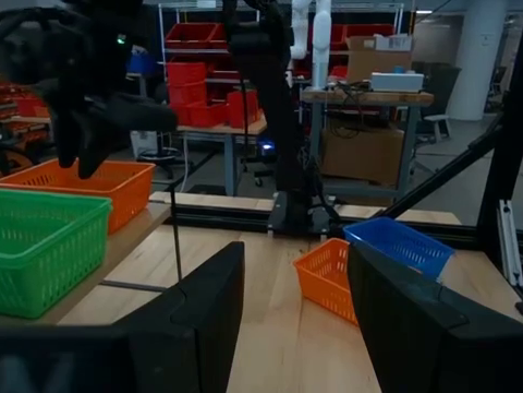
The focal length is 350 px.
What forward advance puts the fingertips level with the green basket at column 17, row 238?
Still 233 mm.

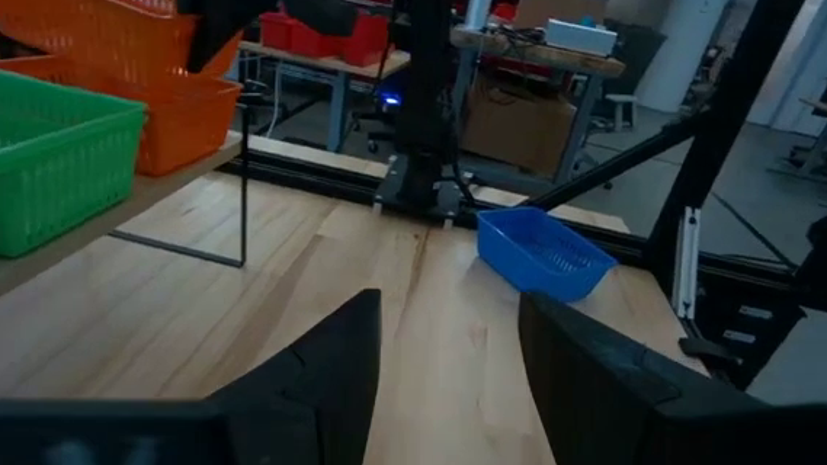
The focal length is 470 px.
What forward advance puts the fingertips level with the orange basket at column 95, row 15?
Still 248 mm.

